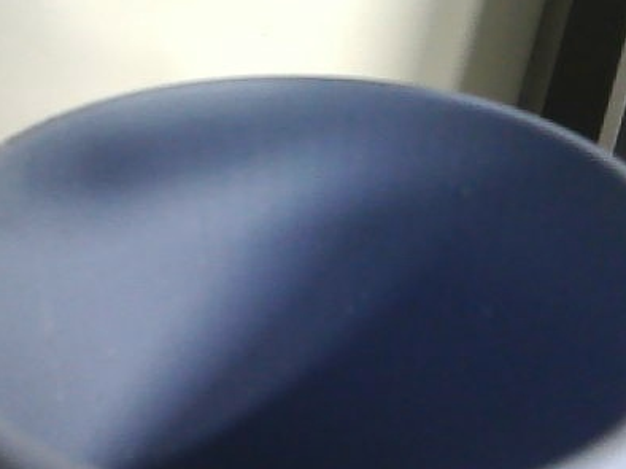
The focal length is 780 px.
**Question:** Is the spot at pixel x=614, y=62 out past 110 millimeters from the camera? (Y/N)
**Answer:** Y

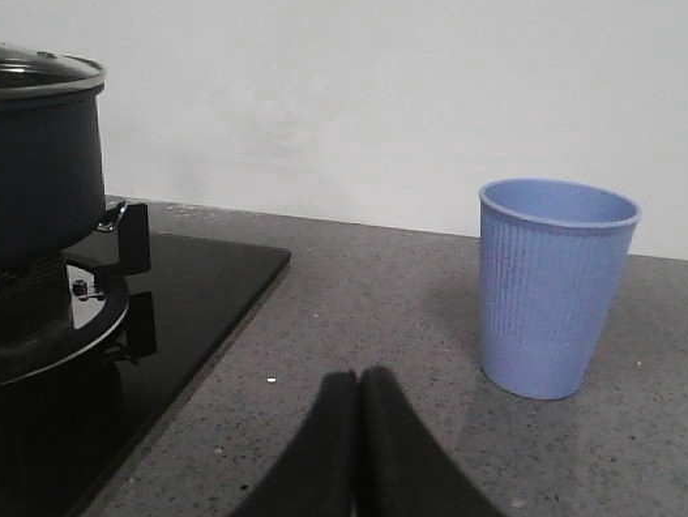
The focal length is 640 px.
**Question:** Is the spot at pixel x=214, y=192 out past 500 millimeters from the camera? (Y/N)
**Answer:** Y

